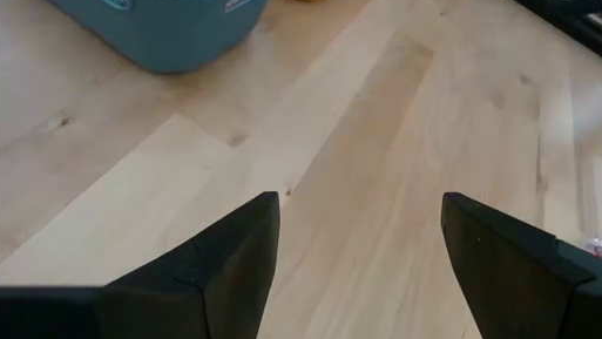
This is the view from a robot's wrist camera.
Q: my fingertips and the teal bin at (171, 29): how far apart?
1) 179 mm
2) 96 mm
A: 1) 179 mm
